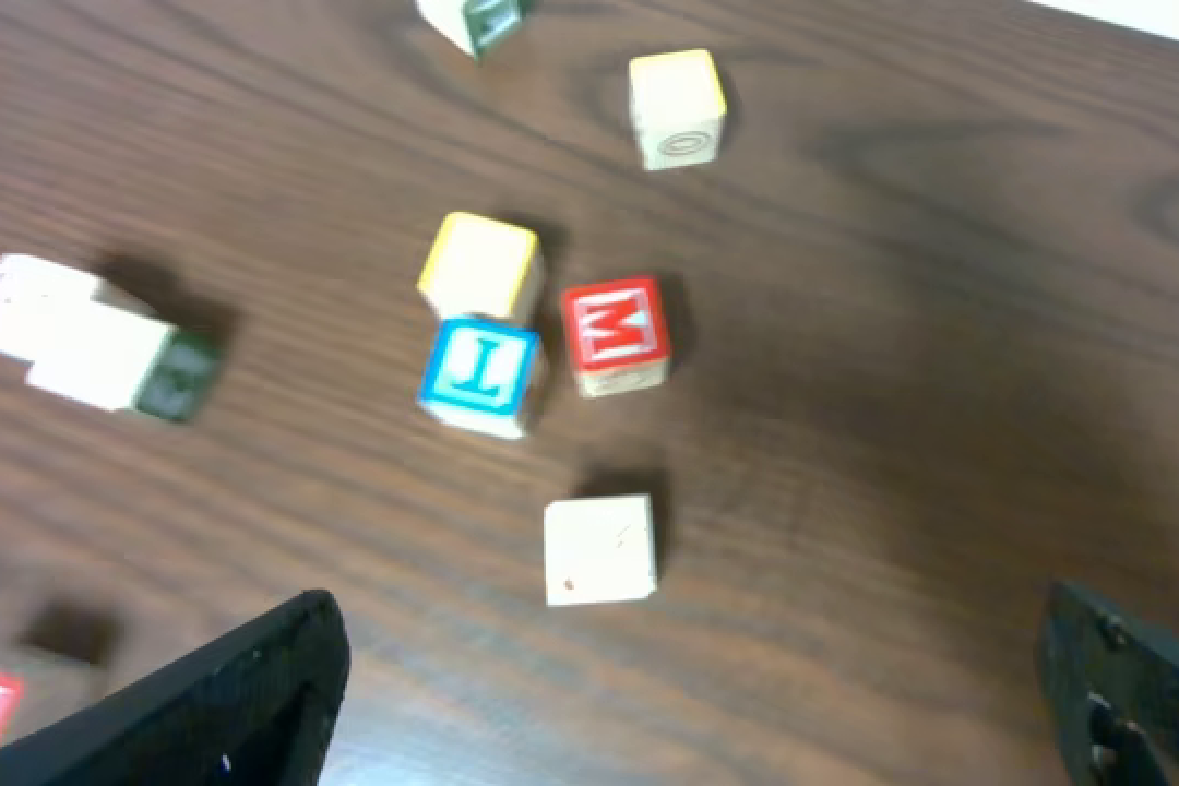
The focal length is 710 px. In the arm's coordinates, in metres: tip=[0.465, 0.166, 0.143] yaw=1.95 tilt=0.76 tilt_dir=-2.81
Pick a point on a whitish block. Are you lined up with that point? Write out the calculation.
Whitish block: pixel (481, 274)
Spot straight below the gripper: (656, 641)
Gap right in the picture ≈ -0.061 m
Gap up in the picture ≈ 0.115 m
Picture right, in the arm's axes = (cos(yaw), sin(yaw)) = (cos(1.95), sin(1.95)) = (-0.370, 0.929)
Picture up, in the arm's axes = (-sin(yaw), cos(yaw)) = (-0.929, -0.370)
Move = gap right · picture right + gap up · picture up = -0.061 · (-0.370, 0.929) + 0.115 · (-0.929, -0.370) = (-0.084, -0.099) m
Goal = tip + move = (0.465, 0.166) + (-0.084, -0.099) = (0.381, 0.067) m
Length of the move = √((-0.084)² + (-0.099)²) = 0.130 m
Lined up (within 0.02 m)? 0.130 ≥ 0.02, so no
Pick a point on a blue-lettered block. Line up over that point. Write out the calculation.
Blue-lettered block: pixel (487, 356)
Spot straight below the gripper: (656, 641)
Gap right in the picture ≈ -0.056 m
Gap up in the picture ≈ 0.086 m
Picture right, in the arm's axes = (cos(yaw), sin(yaw)) = (cos(1.95), sin(1.95)) = (-0.370, 0.929)
Picture up, in the arm's axes = (-sin(yaw), cos(yaw)) = (-0.929, -0.370)
Move = gap right · picture right + gap up · picture up = -0.056 · (-0.370, 0.929) + 0.086 · (-0.929, -0.370) = (-0.059, -0.084) m
Goal = tip + move = (0.465, 0.166) + (-0.059, -0.084) = (0.406, 0.082) m
Length of the move = √((-0.059)² + (-0.084)²) = 0.103 m
Already lined up (within 0.02 m)? 0.103 ≥ 0.02, so no
